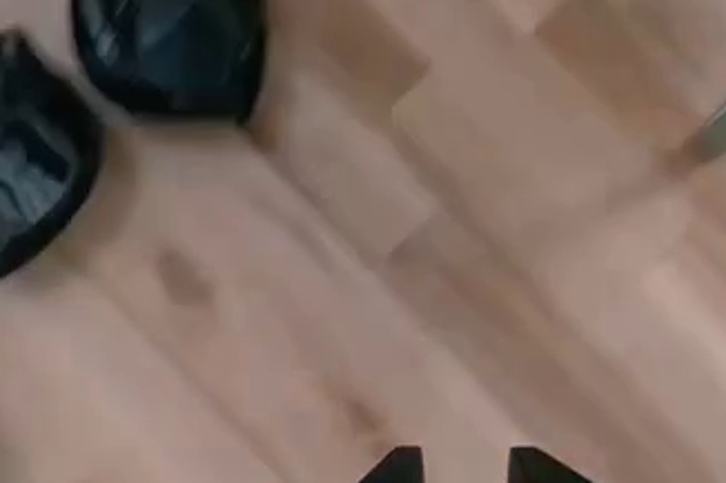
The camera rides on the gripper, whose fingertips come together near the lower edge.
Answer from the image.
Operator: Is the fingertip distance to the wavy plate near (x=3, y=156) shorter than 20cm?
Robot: No
